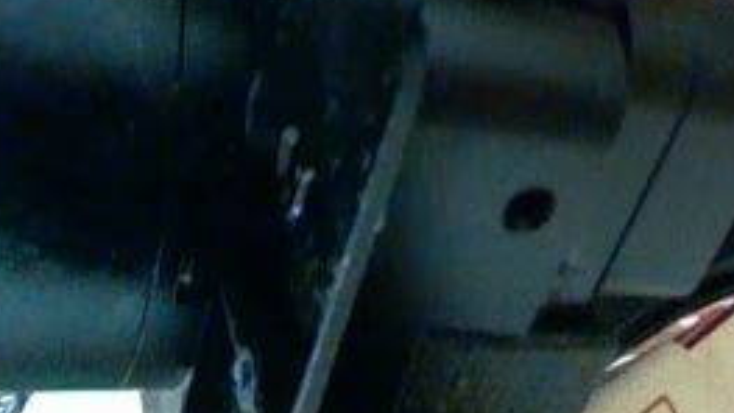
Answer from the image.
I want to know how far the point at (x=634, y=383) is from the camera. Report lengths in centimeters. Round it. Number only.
11
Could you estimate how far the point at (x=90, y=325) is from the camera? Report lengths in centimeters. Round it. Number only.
8
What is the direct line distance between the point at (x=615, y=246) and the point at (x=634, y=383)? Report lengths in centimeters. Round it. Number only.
6
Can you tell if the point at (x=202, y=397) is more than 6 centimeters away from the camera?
Yes
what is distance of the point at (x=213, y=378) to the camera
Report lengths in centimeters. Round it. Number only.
8
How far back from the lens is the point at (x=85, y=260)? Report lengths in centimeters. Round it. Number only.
7
